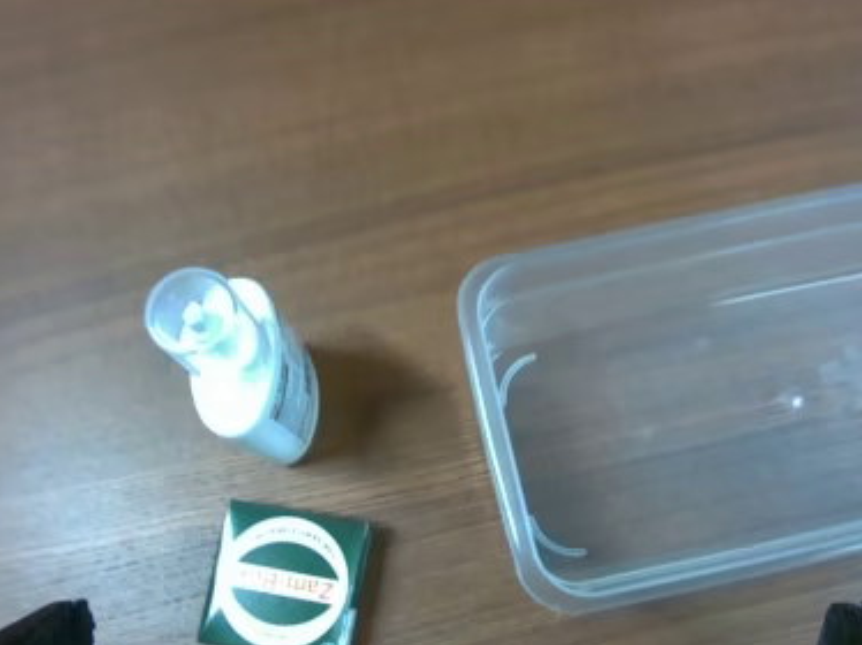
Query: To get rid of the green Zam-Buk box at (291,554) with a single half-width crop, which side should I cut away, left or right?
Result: Left.
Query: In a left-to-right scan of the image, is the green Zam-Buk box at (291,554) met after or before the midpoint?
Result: Before.
